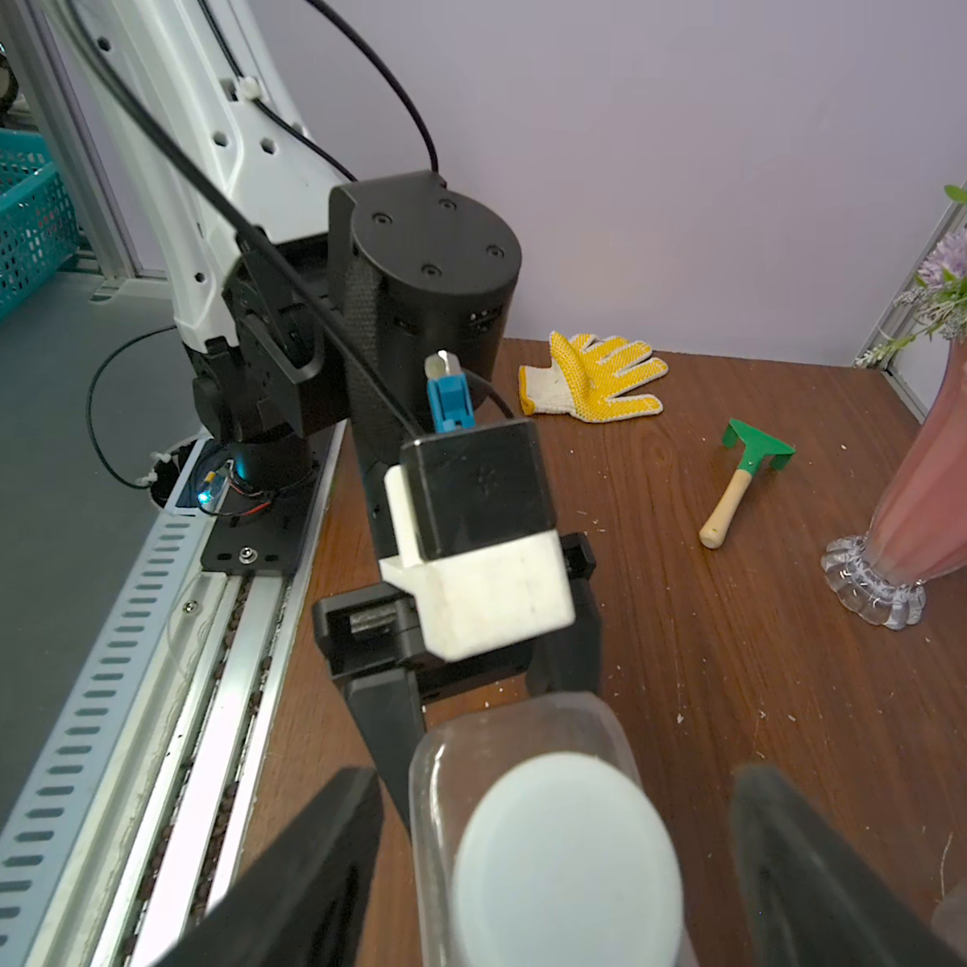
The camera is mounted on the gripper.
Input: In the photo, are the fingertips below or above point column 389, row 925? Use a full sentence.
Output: In the photo, the fingertips are above point column 389, row 925.
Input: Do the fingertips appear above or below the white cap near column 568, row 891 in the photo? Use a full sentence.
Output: In the photo, the fingertips are above the white cap near column 568, row 891.
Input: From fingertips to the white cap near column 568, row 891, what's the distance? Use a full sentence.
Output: From the end effector fingertips to the white cap near column 568, row 891 it is 0.017 m.
